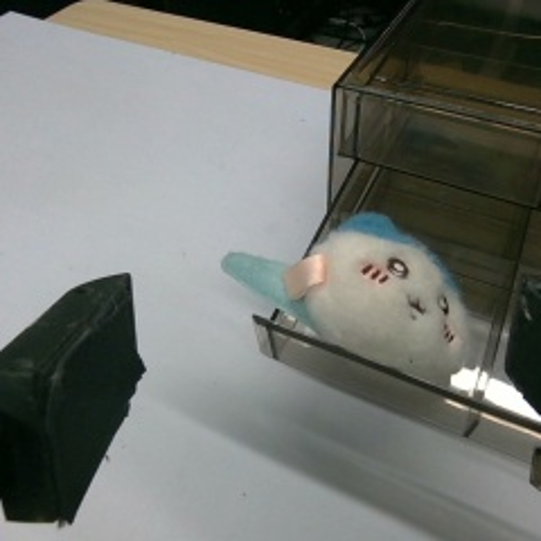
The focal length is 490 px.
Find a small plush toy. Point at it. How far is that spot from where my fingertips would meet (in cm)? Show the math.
Where the fingertips would meet: at (317, 298), depth ≈ 11.2 cm
Small plush toy: at (370, 291), depth ≈ 15.6 cm
Forward = object depth - fingertip depth = 15.6 - 11.2 = 4.4 cm
Right of the fingertips ≈ 2.0 cm
Down from the fingertips ≈ 0.0 cm
Total distance = √(forward² + right² + down²) = √(4.4² + 2.0² + 0.0²) = 4.8 cm
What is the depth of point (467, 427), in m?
0.159
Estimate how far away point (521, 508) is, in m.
0.181
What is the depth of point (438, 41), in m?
0.242
